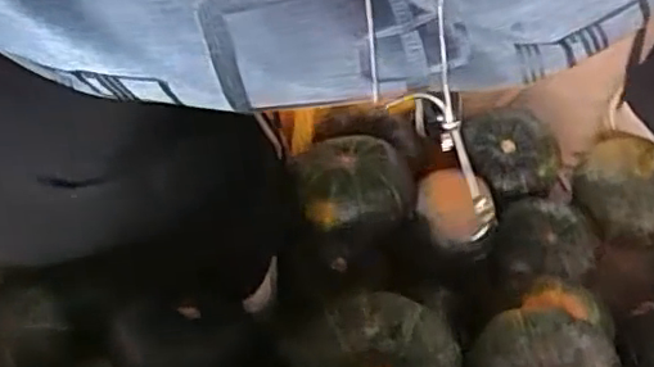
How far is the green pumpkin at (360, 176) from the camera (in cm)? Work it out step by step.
Opposite edges: (295, 182), (414, 182)
Actual size ≈ 9.4 cm
Size in pixels = 414 − 295 = 119 px
Focal length ≈ 730 px
Distance from the camera = focal length × actual size ÷ size in pixels = 730 × 9.4 ÷ 119 = 57.7 cm
